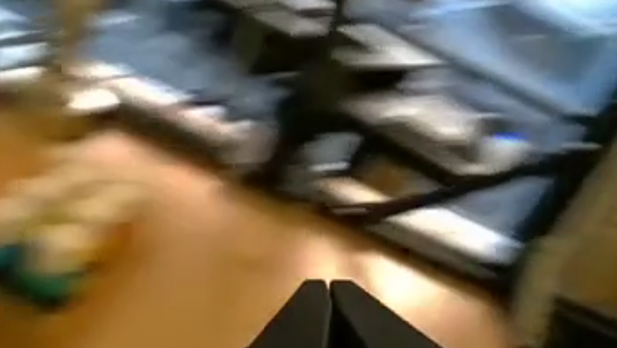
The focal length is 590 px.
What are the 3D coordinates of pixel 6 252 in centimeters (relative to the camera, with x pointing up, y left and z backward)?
(-5.0, 19.4, -36.1)

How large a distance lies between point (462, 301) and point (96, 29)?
572 millimetres

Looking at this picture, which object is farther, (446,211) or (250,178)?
(446,211)

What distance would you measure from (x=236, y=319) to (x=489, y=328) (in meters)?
0.363

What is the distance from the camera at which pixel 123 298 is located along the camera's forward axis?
488 mm

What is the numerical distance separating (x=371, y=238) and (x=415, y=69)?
813 mm

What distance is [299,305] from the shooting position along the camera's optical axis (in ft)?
0.301

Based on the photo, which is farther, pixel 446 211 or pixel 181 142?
pixel 446 211

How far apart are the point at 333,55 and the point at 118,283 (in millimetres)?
412

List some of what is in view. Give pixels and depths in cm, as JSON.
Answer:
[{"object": "table", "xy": [246, 274], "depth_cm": 60.4}]

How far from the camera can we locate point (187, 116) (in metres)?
0.884

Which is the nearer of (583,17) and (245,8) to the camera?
(245,8)

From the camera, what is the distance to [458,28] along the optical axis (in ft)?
11.691

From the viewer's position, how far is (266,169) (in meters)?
0.813

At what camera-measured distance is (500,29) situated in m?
3.540

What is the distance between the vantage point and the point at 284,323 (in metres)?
0.084

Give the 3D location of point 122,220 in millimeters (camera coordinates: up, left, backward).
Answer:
(-36, 143, -440)

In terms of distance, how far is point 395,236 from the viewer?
2.744 feet
